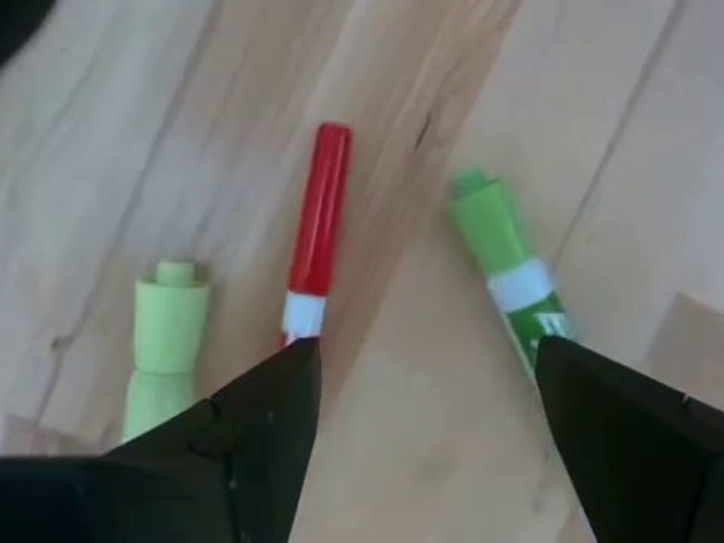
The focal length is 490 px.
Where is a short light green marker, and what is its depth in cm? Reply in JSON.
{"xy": [169, 296], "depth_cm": 12.4}
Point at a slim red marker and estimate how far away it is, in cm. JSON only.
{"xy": [311, 276], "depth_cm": 13.3}
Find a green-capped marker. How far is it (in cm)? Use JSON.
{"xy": [481, 202], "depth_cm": 13.1}
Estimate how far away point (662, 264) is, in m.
0.156
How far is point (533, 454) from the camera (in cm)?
15.7
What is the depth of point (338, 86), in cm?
13.8
